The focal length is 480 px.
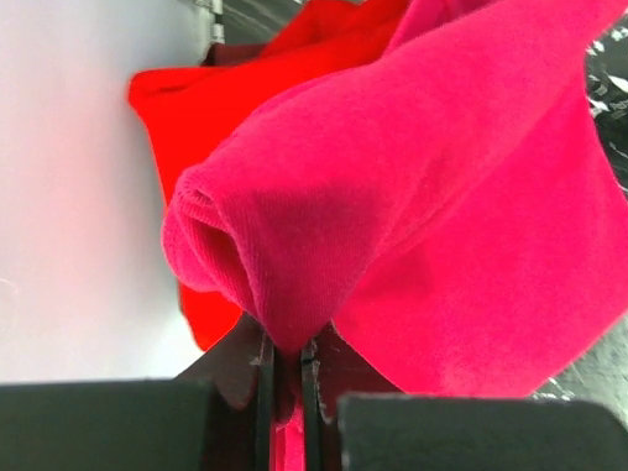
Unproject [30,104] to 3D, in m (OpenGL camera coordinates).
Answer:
(-0.160, 0.074, -0.265)

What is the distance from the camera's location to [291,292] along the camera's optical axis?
0.343 ft

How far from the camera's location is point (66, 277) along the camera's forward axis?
0.949ft

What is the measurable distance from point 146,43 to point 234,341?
0.316m

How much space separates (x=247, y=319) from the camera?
11.3cm

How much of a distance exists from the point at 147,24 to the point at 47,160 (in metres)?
0.137

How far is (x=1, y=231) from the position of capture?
0.824ft

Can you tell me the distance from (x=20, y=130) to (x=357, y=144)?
22.5cm

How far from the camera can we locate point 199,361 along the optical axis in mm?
89

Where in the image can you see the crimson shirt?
[444,187]

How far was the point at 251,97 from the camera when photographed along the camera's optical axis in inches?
10.74

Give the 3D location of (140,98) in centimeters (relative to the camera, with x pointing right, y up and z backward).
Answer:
(-11.7, 9.3, -32.1)

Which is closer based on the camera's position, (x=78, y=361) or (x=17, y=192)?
(x=17, y=192)

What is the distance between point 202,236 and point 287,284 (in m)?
0.023

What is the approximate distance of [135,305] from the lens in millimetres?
343

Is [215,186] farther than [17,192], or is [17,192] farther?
[17,192]

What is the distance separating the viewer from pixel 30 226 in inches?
10.48
